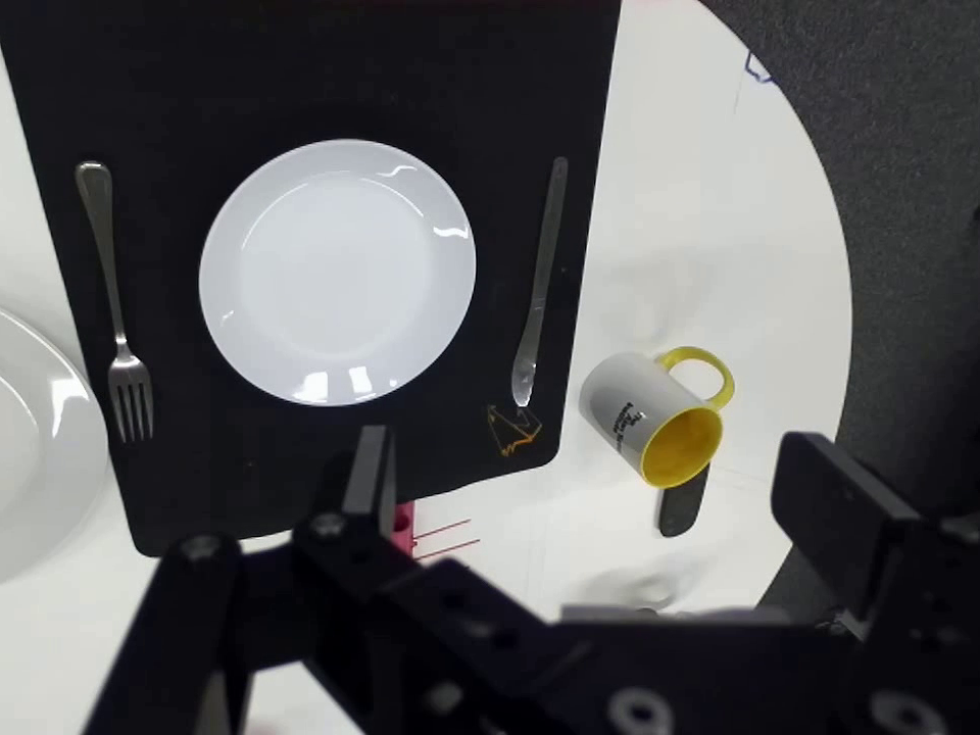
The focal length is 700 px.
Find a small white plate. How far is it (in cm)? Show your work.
Pixel: (338, 270)
Endpoints: (199, 272), (475, 272)
Size in the image = 475 - 199 = 276 px
Actual size ≈ 19.0 cm
Distance = focal length · actual size / size in the image = 700 · 19.0 / 276 = 48.2 cm
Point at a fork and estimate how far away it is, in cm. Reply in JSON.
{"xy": [124, 374], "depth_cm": 46.1}
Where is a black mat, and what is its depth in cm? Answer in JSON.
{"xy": [260, 60], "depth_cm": 40.4}
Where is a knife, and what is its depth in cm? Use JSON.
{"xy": [545, 270], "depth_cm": 54.9}
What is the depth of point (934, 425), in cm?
237.4
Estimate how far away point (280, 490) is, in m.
0.556
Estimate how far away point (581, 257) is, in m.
0.558
